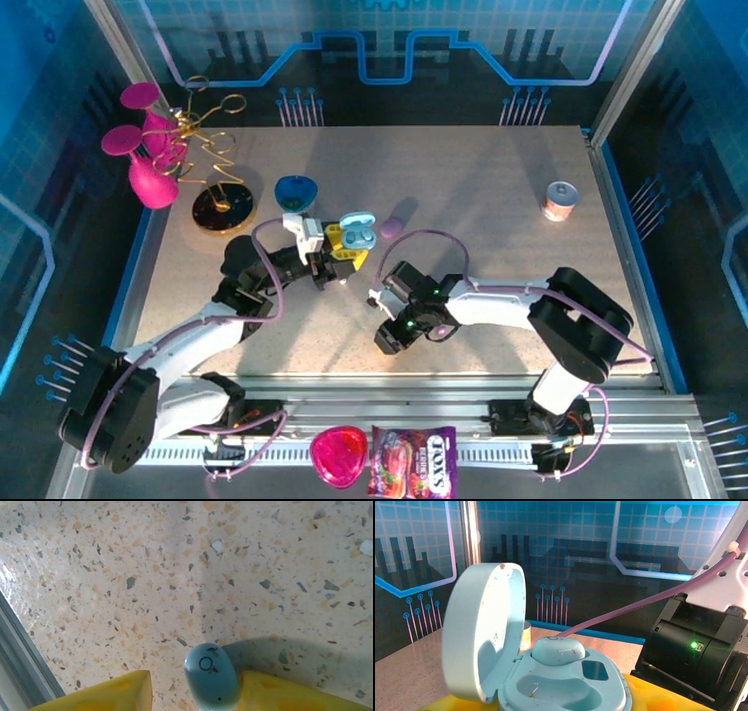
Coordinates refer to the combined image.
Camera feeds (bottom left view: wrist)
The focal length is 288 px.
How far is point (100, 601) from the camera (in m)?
0.113
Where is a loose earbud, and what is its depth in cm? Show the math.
Pixel: (211, 678)
Edges: (191, 693), (238, 678)
Apparent size = sqrt((238 - 191)^2 + (693 - 678)^2) = 49 px
Physical size ≈ 1.5 cm
Depth = focal length * physical size / apparent size = 288 * 1.5 / 49 = 8.8 cm
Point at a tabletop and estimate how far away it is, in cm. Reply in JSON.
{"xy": [262, 508], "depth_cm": 8.5}
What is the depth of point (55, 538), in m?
0.119
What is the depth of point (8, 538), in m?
0.131
